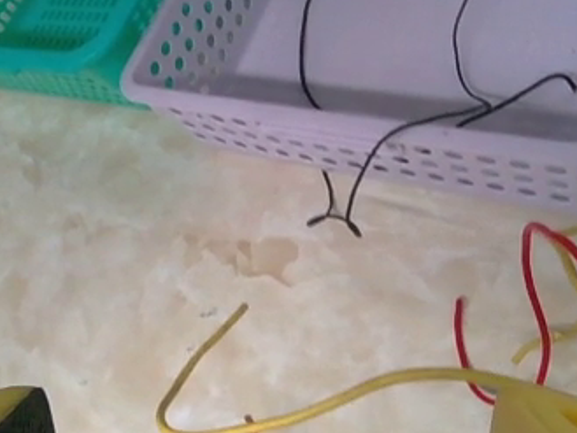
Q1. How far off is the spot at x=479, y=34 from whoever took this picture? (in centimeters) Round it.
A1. 40

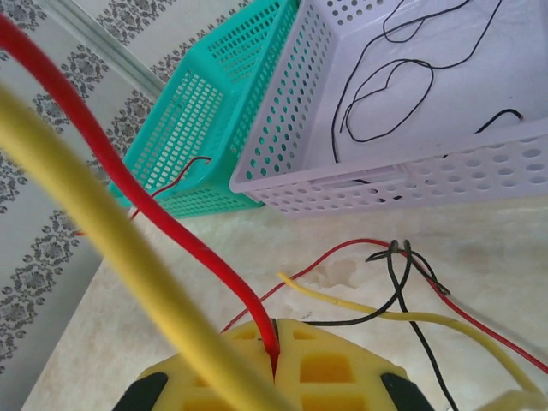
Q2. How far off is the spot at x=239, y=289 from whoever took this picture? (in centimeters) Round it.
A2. 8

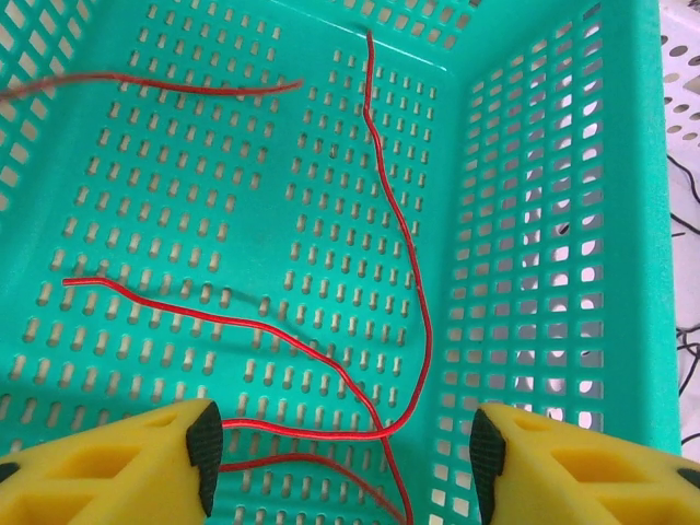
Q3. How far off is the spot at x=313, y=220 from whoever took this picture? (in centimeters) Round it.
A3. 22

